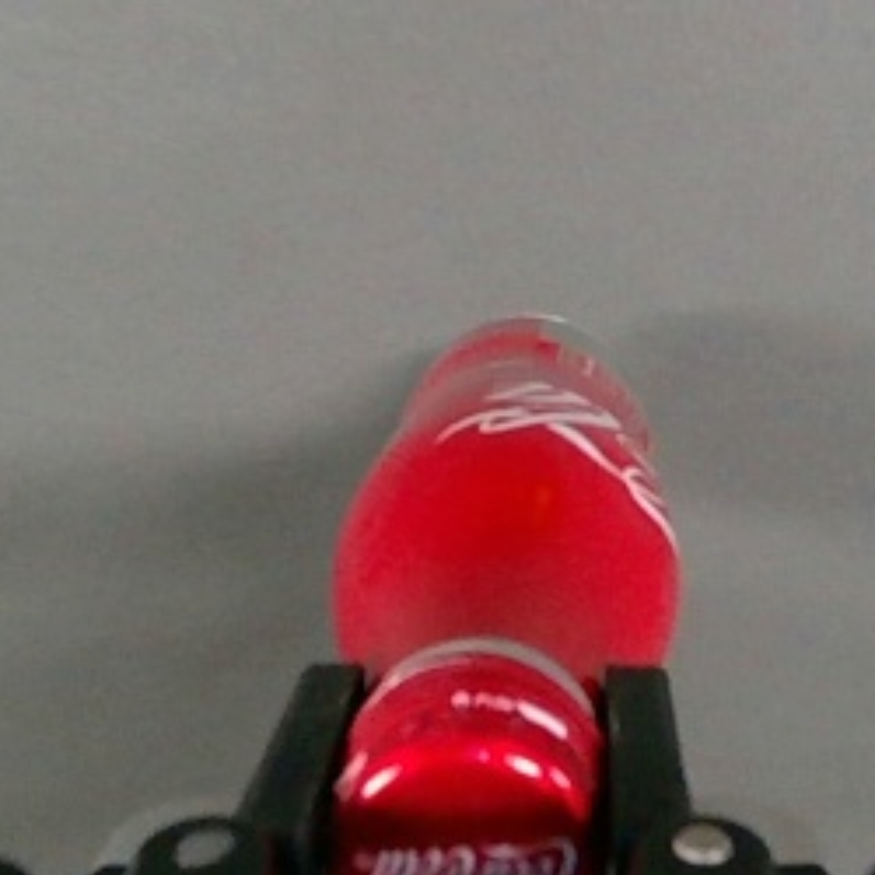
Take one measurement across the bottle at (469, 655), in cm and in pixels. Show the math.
Physical size: about 4.0 cm
Endpoints: (343, 654), (658, 658)
Apparent size = sqrt((658 - 343)^2 + (658 - 654)^2) = 315 px
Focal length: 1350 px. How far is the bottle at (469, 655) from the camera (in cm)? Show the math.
Distance from the camera = focal length * physical size / apparent size = 1350 * 4.0 / 315 = 17.1 cm
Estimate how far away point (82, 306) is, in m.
0.361
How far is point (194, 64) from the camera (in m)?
0.351
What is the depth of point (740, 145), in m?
0.354
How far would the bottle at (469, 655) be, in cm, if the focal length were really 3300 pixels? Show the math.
Distance from the camera = focal length * physical size / apparent size = 3300 * 4.0 / 315 = 41.9 cm
